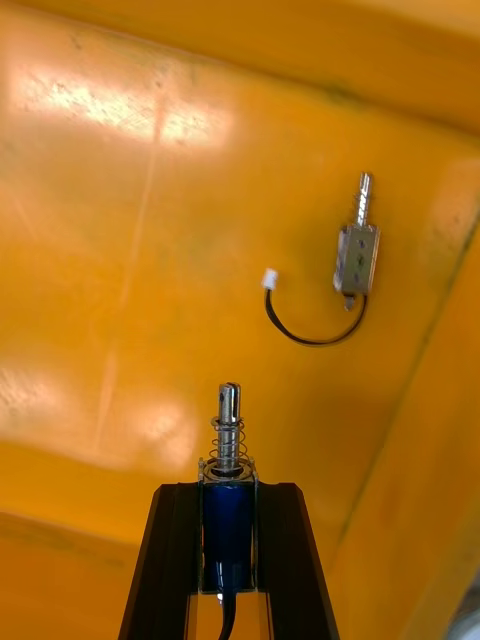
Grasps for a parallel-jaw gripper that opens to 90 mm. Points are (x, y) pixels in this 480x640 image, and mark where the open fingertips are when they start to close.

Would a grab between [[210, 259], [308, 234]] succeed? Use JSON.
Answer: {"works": false, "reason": "slips"}

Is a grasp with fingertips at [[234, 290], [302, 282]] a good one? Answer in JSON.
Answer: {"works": true}

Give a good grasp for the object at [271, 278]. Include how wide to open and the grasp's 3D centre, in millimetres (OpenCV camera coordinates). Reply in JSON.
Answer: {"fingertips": [[241, 305], [297, 295]], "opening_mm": 27, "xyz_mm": [19, -5, 190]}

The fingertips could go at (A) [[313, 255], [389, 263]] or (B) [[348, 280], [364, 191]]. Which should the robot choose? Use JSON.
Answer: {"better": "A", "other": "too_narrow"}

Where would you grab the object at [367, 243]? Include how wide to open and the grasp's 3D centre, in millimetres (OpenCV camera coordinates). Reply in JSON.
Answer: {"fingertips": [[313, 241], [394, 245]], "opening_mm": 37, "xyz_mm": [57, -31, 182]}

